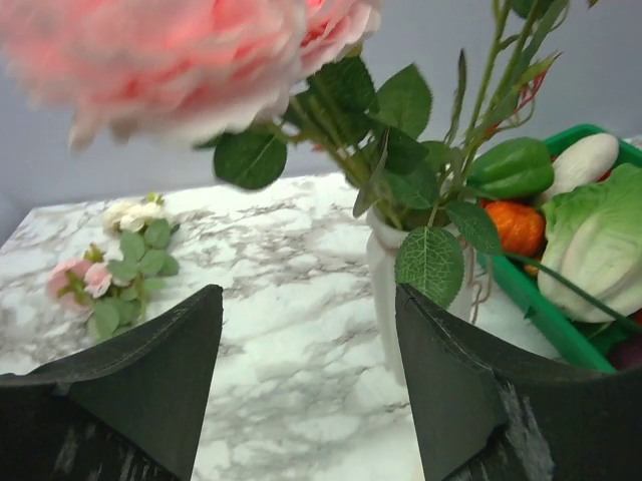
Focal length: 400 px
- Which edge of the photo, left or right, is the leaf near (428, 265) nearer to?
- right
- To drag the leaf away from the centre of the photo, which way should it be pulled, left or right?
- right
